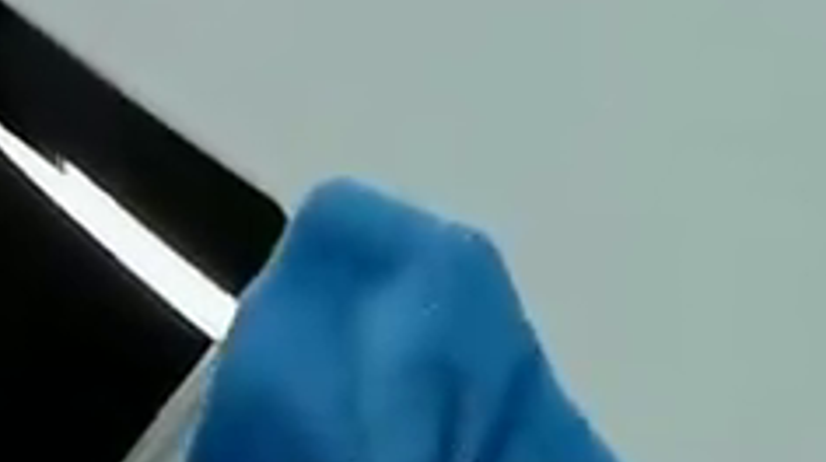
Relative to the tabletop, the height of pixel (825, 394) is 0.0 centimeters.
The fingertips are 7.6 centimeters off the tabletop.
